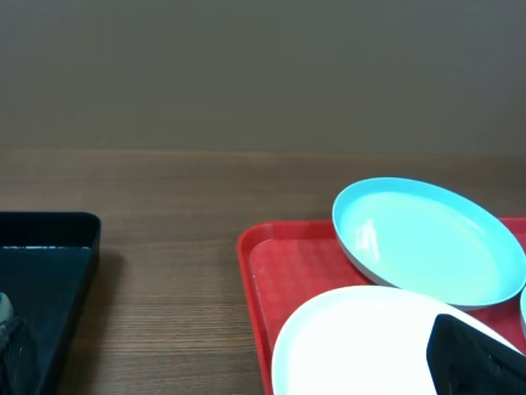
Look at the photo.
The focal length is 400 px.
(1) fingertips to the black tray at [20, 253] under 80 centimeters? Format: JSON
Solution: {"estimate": true}
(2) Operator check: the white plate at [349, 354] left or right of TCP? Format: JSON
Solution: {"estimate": "right"}
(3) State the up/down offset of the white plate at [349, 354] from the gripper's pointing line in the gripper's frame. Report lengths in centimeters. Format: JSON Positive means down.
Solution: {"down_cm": 16.2}
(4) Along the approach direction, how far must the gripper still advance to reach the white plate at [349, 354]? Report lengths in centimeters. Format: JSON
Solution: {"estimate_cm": 14.3}
